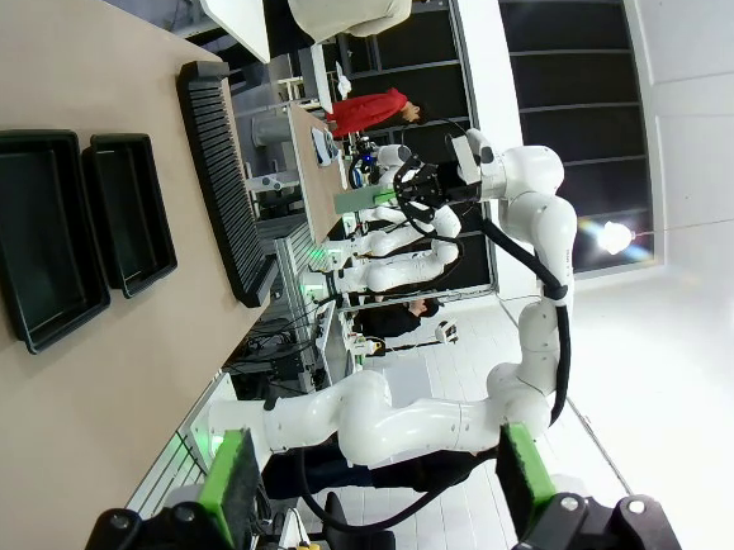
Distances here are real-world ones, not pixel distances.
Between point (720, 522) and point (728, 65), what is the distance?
445.3 centimetres

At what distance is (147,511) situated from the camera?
0.619m

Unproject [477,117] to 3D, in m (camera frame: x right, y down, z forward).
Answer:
(1.362, -1.975, 5.370)

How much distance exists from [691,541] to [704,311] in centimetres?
316.2

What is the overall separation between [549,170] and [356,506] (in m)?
2.981

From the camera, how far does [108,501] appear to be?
38.4cm

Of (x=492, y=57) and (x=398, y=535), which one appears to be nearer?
(x=398, y=535)

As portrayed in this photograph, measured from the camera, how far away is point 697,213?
4565mm

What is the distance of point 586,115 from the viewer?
17.360ft

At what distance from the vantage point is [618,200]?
18.211 ft

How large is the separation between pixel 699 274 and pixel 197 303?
5.947m

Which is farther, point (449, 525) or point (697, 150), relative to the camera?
point (697, 150)

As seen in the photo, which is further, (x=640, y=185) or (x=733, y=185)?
(x=640, y=185)

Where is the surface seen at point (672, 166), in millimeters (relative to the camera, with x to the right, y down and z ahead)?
(3933, -1443, 4886)

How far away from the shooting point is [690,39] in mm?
3895

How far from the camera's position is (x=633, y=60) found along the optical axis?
5013 mm

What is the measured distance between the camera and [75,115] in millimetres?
427

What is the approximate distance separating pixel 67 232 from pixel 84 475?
248 millimetres

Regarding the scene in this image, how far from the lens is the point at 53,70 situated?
38.2cm

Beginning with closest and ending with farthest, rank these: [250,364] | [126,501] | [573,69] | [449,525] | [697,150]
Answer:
1. [126,501]
2. [250,364]
3. [449,525]
4. [697,150]
5. [573,69]

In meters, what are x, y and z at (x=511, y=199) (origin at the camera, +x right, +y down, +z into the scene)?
(0.263, -0.139, 0.800)

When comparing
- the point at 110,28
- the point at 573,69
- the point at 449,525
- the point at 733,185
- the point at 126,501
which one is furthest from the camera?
the point at 573,69

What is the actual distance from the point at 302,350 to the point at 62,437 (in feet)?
5.321
